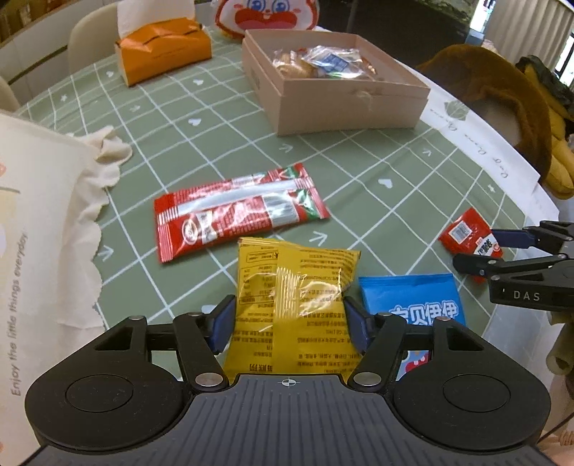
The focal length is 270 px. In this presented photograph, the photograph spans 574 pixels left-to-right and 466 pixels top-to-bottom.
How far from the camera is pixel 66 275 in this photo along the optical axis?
0.16m

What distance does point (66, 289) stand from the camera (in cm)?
15.4

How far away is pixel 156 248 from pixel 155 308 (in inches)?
1.95

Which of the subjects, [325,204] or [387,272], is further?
[325,204]

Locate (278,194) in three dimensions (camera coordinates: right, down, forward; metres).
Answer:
(-0.008, -0.035, 0.222)

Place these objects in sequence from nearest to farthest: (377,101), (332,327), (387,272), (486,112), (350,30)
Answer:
(332,327)
(387,272)
(377,101)
(486,112)
(350,30)

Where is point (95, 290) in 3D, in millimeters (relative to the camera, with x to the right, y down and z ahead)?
(-151, 42, 168)

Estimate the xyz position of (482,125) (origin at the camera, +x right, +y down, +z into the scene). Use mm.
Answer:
(362, -207, 369)

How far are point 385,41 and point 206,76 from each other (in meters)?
2.10

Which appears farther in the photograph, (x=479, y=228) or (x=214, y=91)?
(x=214, y=91)

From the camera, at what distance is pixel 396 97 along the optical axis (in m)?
0.27

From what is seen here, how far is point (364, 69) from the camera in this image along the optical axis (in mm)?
296

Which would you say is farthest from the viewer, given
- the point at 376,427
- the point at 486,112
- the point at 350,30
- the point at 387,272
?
the point at 350,30

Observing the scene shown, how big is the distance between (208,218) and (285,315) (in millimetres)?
102

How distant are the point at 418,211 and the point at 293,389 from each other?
0.752 ft

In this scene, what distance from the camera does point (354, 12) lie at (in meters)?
1.65

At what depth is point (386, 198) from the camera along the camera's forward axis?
245 millimetres

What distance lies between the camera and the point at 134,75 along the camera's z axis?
31.0 cm

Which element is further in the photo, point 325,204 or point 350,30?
point 350,30

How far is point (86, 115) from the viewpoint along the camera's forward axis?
0.922ft

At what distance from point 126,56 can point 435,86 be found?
0.55 m

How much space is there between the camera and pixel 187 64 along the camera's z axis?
1.185ft

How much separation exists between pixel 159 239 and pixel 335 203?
15.3cm
